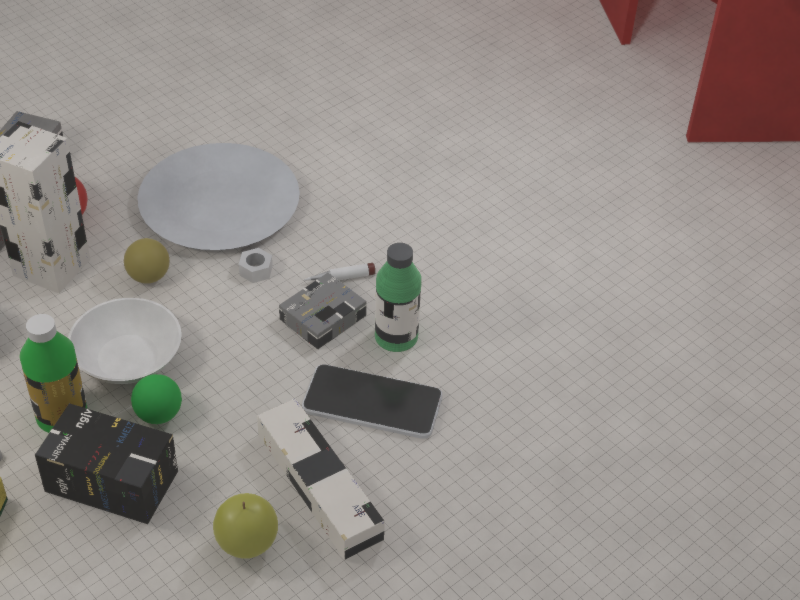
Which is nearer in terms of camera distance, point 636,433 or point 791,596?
point 791,596

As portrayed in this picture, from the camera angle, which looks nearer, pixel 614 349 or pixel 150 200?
pixel 614 349

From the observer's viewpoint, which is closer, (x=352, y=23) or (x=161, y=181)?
(x=161, y=181)

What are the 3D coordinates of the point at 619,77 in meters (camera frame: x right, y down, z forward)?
(0.332, -0.336, 2.009)

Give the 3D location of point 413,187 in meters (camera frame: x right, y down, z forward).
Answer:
(0.018, -0.154, 1.820)

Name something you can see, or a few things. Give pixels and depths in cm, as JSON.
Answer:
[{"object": "marker", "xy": [348, 272], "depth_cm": 168.2}, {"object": "bowl", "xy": [125, 340], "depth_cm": 160.3}]

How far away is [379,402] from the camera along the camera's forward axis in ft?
5.06

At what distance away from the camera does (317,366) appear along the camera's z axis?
158.0 centimetres

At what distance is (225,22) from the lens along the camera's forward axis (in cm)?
207.6

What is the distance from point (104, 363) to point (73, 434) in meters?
0.17

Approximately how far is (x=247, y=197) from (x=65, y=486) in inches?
20.40

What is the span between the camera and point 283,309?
1.62m

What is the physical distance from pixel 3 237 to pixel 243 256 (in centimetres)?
29.4

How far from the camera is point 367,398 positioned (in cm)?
154.7

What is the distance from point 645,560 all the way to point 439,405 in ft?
0.97

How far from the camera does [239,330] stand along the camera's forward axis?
1626mm

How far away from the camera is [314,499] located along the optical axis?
1.42 metres

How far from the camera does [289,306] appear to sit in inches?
63.71
